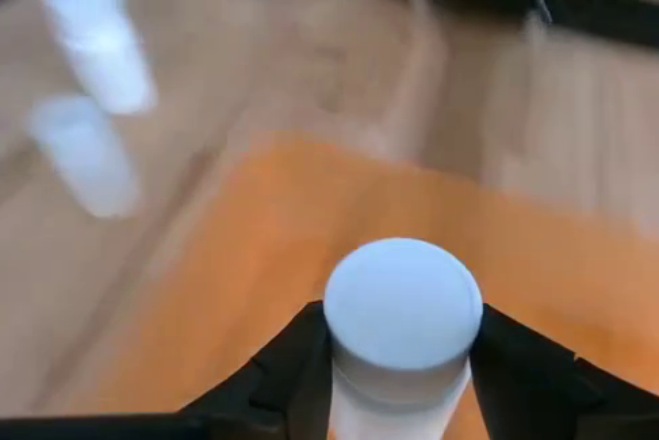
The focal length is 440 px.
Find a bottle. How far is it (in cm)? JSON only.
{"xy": [91, 22], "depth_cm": 23.7}
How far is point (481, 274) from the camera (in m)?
0.238
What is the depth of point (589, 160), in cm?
31.2
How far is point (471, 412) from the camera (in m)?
0.206
